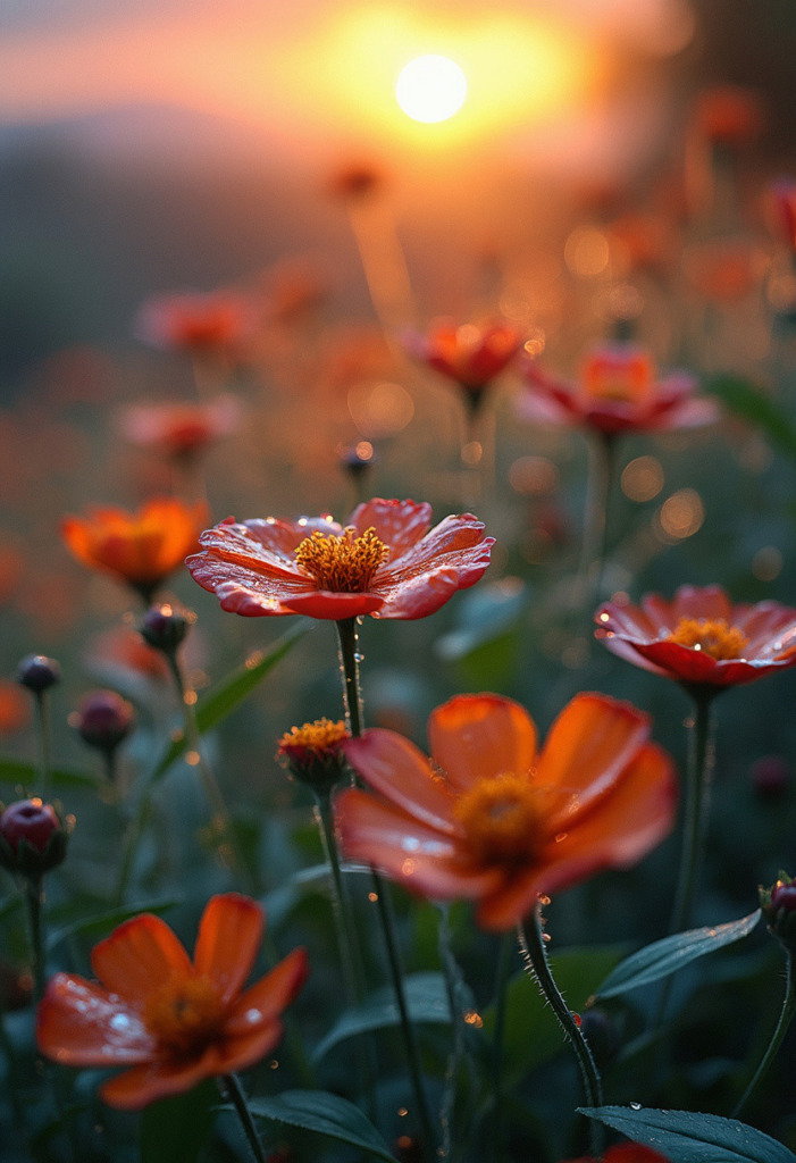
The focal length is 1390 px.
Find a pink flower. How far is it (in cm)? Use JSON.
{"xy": [343, 562], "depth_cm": 28.0}
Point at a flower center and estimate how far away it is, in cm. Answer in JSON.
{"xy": [342, 560], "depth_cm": 28.1}
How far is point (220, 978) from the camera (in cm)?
26.3
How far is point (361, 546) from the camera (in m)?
0.283
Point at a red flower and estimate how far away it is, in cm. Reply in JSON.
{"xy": [507, 802], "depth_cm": 23.9}
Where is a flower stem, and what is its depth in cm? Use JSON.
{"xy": [382, 887], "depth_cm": 27.9}
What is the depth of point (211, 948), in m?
0.265
